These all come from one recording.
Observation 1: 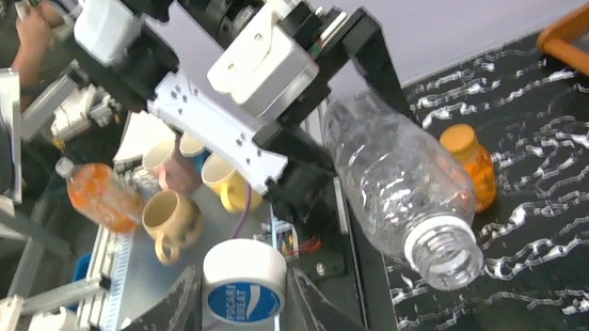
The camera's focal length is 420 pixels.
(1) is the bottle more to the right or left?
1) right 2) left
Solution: 1) right
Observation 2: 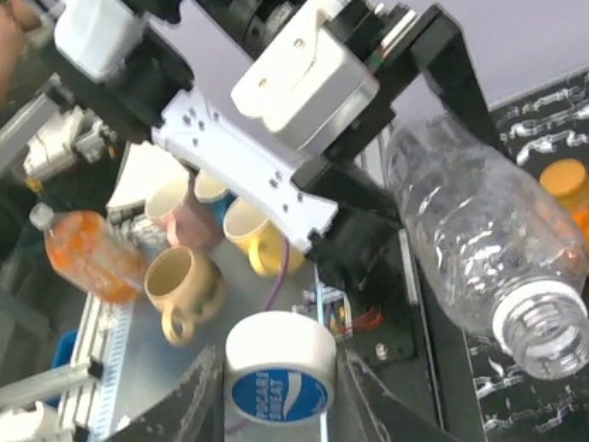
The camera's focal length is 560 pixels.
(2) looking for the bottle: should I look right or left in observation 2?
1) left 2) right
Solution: 2) right
